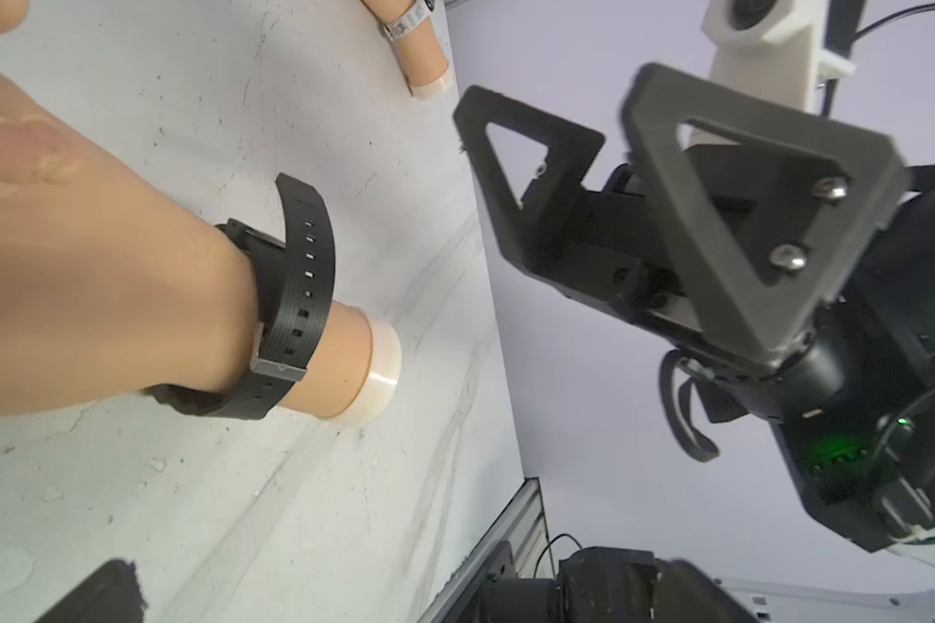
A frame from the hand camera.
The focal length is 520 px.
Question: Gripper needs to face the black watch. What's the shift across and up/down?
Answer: Left by 1.4 inches, up by 0.6 inches.

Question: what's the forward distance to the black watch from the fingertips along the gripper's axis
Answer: 4.2 inches.

